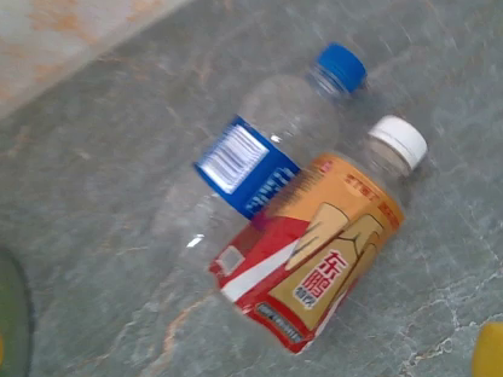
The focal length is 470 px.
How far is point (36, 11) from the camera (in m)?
0.456
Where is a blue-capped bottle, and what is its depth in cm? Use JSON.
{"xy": [284, 123], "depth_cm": 26.7}
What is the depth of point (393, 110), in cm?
28.5
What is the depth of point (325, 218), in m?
0.227
